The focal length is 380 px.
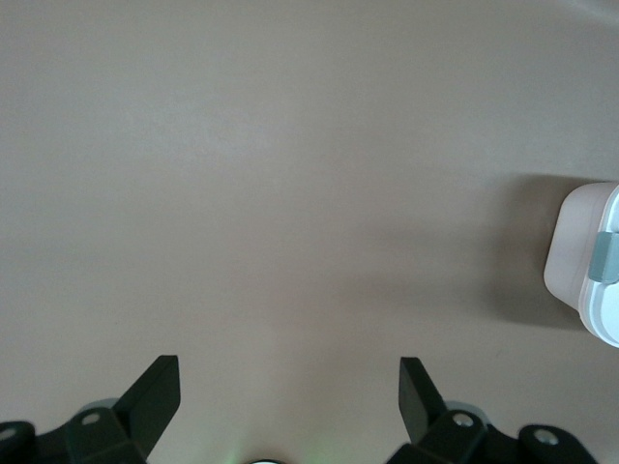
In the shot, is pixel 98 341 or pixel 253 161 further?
pixel 98 341

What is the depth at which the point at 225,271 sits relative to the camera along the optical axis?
0.652 meters

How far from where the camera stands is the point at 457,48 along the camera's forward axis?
58.6 cm

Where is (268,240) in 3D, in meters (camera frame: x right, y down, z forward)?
(-0.076, 0.007, 0.642)

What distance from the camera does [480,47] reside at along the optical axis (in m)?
0.585

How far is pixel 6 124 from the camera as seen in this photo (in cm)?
61.8

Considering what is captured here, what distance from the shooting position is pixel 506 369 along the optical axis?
671mm

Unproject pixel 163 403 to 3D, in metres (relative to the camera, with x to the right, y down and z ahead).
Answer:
(-0.055, 0.062, 0.138)

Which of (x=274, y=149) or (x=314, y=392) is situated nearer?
(x=274, y=149)

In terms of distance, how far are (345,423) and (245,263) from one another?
35.5 cm

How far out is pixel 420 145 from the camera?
0.612 metres

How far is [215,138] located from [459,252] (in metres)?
0.454

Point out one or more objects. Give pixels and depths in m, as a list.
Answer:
- box (573,253): 0.549 m

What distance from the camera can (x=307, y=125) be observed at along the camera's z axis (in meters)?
0.610

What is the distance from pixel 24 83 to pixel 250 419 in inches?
27.39

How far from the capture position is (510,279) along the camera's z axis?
64.5 cm

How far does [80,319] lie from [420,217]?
0.628 meters
